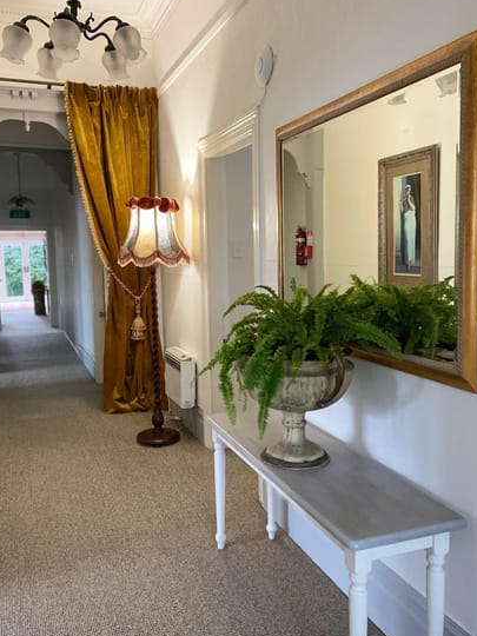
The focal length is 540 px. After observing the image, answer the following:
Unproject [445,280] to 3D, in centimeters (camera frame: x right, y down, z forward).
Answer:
(60, -11, 156)

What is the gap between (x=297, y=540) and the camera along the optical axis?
2.56 metres

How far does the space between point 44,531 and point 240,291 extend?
73.2 inches

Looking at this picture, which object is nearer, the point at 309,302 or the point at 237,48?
the point at 309,302

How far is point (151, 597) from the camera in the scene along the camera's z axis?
219cm

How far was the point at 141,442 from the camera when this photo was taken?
12.8 feet

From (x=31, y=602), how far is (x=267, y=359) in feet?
4.81

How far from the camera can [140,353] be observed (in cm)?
462

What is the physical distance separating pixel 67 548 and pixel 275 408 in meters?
1.46

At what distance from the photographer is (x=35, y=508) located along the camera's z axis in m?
2.98

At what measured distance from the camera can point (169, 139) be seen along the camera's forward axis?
4187mm

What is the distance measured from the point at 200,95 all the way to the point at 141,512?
2.54 m

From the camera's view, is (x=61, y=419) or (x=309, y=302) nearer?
(x=309, y=302)

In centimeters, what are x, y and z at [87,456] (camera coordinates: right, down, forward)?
(-104, 96, 372)

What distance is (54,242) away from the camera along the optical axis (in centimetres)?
1001

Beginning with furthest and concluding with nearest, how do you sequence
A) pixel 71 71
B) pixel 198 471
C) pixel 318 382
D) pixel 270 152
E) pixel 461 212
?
1. pixel 71 71
2. pixel 198 471
3. pixel 270 152
4. pixel 318 382
5. pixel 461 212

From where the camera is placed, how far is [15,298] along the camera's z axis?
54.4 feet

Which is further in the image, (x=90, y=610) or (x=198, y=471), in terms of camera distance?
(x=198, y=471)

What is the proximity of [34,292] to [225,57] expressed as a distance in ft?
37.6

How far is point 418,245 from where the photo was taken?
1657 millimetres

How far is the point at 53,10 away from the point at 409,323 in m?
3.84

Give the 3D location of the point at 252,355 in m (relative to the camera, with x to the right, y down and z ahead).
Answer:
(0.05, 0.12, 1.74)

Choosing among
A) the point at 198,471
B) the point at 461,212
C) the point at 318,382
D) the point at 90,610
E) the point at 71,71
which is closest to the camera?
the point at 461,212
